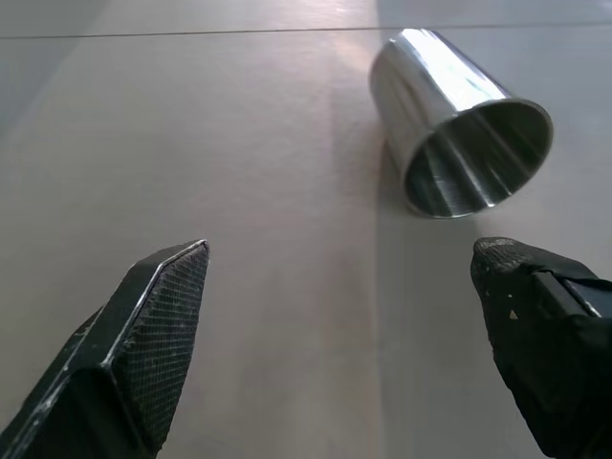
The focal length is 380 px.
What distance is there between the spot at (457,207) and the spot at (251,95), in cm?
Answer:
13.5
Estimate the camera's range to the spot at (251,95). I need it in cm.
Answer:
22.6
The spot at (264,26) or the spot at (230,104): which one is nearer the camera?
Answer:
spot at (230,104)
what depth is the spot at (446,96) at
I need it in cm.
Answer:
15.1
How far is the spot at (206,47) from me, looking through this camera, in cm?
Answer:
25.5
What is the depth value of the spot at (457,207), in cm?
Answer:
17.5
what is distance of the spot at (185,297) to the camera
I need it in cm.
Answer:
8.3
